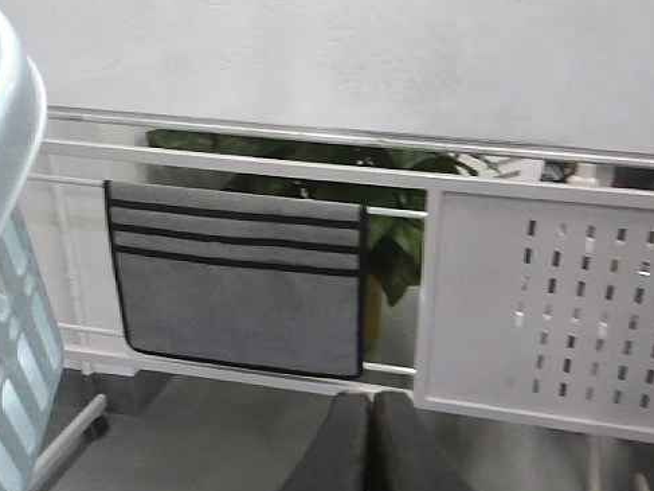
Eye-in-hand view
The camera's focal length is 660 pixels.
Q: In this picture, the light blue basket near (2, 349) is left of the gripper or right?
A: left
Q: For this image, determine the depth of the light blue basket near (2, 349).
A: 216 mm
